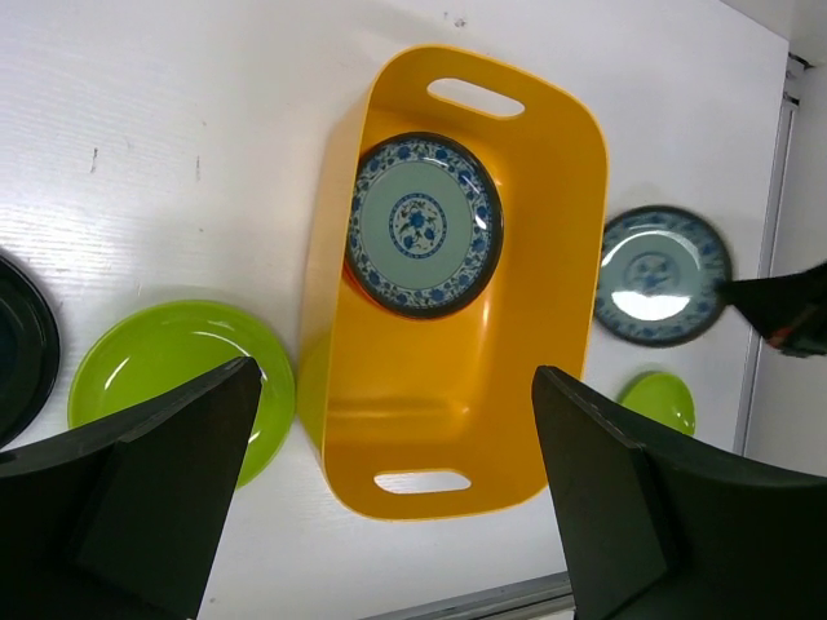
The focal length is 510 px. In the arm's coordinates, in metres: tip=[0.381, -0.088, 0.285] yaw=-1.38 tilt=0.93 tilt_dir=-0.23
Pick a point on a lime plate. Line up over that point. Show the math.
Lime plate: pixel (176, 341)
Spot straight below the gripper: (240, 317)
Error right in the picture: about -0.044 m
Error up in the picture: about -0.016 m
Picture right, in the arm's axes = (cos(yaw), sin(yaw)) = (cos(-1.38), sin(-1.38)) = (0.190, -0.982)
Picture up, in the arm's axes = (-sin(yaw), cos(yaw)) = (0.982, 0.190)
Move = error right * picture right + error up * picture up = -0.044 * (0.190, -0.982) + (-0.016) * (0.982, 0.190) = (-0.024, 0.040) m
New position = tip + move = (0.381, -0.088) + (-0.024, 0.040) = (0.357, -0.048) m
Length of the move = sqrt((-0.024)^2 + 0.040^2) = 0.047 m
Lined up before the move (within 0.02 m)? 0.047 >= 0.02, so no
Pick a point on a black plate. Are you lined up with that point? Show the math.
Black plate: pixel (30, 341)
Spot straight below the gripper: (240, 317)
Error right in the picture: about -0.128 m
Error up in the picture: about -0.011 m
Picture right, in the arm's axes = (cos(yaw), sin(yaw)) = (cos(-1.38), sin(-1.38)) = (0.190, -0.982)
Picture up, in the arm's axes = (-sin(yaw), cos(yaw)) = (0.982, 0.190)
Move = error right * picture right + error up * picture up = -0.128 * (0.190, -0.982) + (-0.011) * (0.982, 0.190) = (-0.035, 0.124) m
New position = tip + move = (0.381, -0.088) + (-0.035, 0.124) = (0.346, 0.036) m
Length of the move = sqrt((-0.035)^2 + 0.124^2) = 0.129 m
Lined up (within 0.02 m)? 0.129 >= 0.02, so no
